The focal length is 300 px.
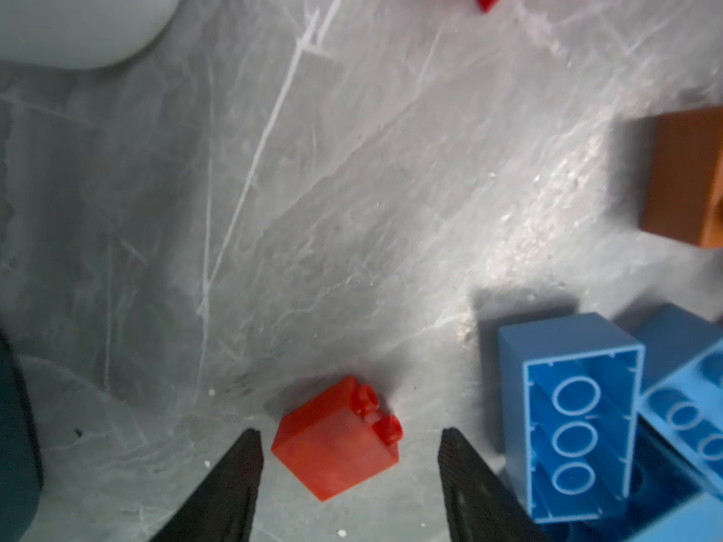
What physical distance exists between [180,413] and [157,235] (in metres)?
0.075

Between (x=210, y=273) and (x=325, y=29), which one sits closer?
(x=325, y=29)

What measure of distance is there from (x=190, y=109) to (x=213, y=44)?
0.060ft

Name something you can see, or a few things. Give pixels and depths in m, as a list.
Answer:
- small red brick [335,450]: 0.111 m

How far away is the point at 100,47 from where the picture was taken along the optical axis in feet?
0.234

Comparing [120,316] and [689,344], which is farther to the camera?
[120,316]

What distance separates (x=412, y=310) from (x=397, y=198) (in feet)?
0.123

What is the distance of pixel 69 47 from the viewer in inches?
2.61

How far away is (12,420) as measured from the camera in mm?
123

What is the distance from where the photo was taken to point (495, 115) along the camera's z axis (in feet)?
0.290

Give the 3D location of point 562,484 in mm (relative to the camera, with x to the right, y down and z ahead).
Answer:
(69, 68, 104)

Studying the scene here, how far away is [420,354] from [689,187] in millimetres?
87

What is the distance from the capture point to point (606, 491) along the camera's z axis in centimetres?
10.5

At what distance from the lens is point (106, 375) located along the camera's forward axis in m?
0.127

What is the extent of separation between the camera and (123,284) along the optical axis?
0.369 ft

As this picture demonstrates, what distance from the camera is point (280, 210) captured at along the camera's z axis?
0.329 ft

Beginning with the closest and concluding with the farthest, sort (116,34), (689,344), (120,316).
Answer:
(116,34), (689,344), (120,316)

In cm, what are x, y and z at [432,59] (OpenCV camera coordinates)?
(2.0, -5.5, 8.5)
